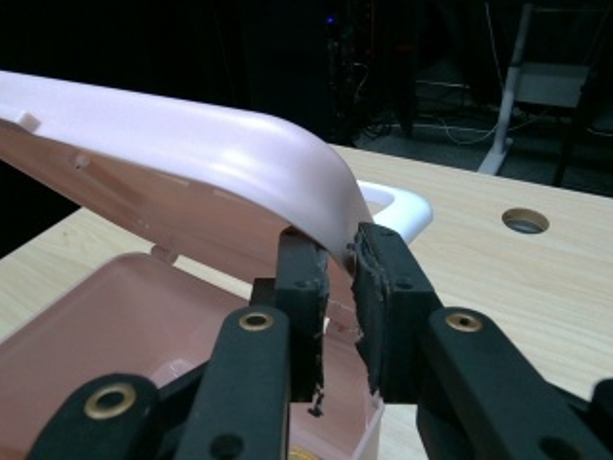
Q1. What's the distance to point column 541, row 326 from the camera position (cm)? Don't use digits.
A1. thirty-seven centimetres

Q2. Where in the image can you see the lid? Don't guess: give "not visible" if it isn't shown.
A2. column 184, row 144

